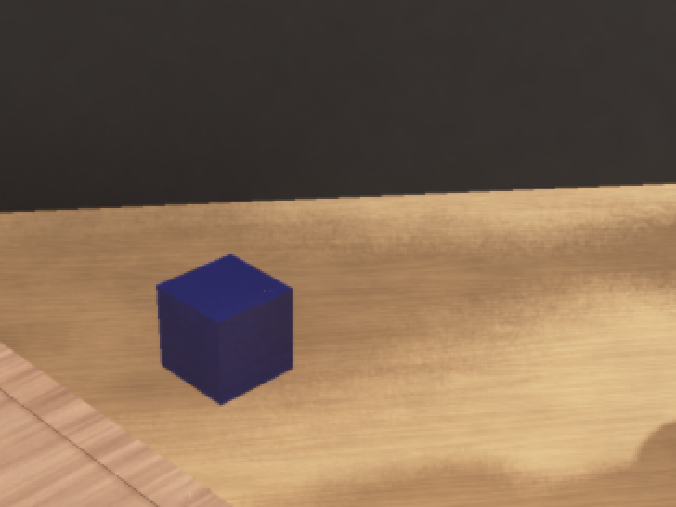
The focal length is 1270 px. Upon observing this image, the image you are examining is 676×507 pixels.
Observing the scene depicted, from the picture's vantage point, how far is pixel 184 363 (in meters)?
0.734

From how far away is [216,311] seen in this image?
0.704 metres

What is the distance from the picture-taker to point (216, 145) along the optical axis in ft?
3.022

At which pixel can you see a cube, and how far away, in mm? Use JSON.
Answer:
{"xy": [225, 327], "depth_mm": 699}

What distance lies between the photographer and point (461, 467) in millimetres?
676
